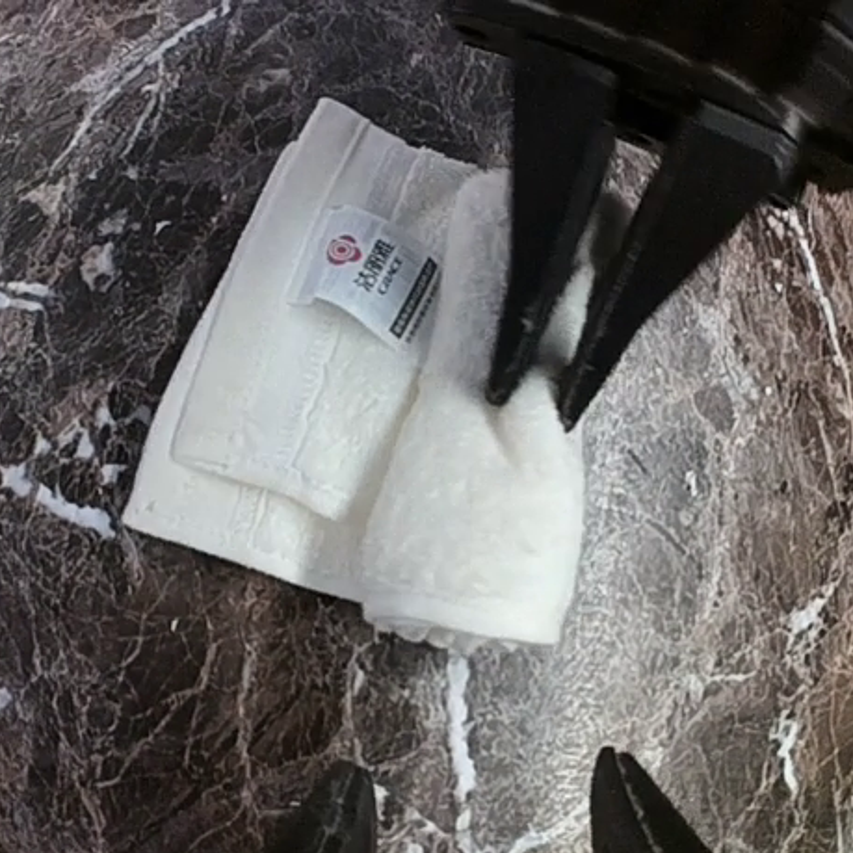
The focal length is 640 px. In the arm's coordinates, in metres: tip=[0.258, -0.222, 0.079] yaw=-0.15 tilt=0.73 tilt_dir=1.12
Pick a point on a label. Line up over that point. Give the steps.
Label: pixel (370, 270)
Going straight down, the gripper lands at: (417, 724)
Gap right in the image ≈ -0.016 m
Gap up in the image ≈ 0.116 m
Image right, in the arm's axes = (cos(yaw), sin(yaw)) = (cos(-0.15), sin(-0.15)) = (0.989, -0.149)
Image up, in the arm's axes = (-sin(yaw), cos(yaw)) = (0.149, 0.989)
Move = gap right × image right + gap up × image up = -0.016 × (0.989, -0.149) + 0.116 × (0.149, 0.989) = (0.001, 0.117) m
Target = tip + move = (0.258, -0.222) + (0.001, 0.117) = (0.259, -0.105) m
Distance to move = √(0.001² + 0.117²) = 0.117 m
Already lined up (within 0.02 m)? 0.117 ≥ 0.02, so no
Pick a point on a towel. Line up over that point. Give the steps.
Towel: pixel (329, 454)
Going straight down, the gripper lands at: (417, 724)
Gap right in the image ≈ -0.024 m
Gap up in the image ≈ 0.066 m
Image right, in the arm's axes = (cos(yaw), sin(yaw)) = (cos(-0.15), sin(-0.15)) = (0.989, -0.149)
Image up, in the arm's axes = (-sin(yaw), cos(yaw)) = (0.149, 0.989)
Move = gap right × image right + gap up × image up = -0.024 × (0.989, -0.149) + 0.066 × (0.149, 0.989) = (-0.014, 0.069) m
Target = tip + move = (0.258, -0.222) + (-0.014, 0.069) = (0.244, -0.153) m
Distance to move = √((-0.014)² + 0.069²) = 0.070 m
Already lined up (within 0.02 m)? 0.070 ≥ 0.02, so no
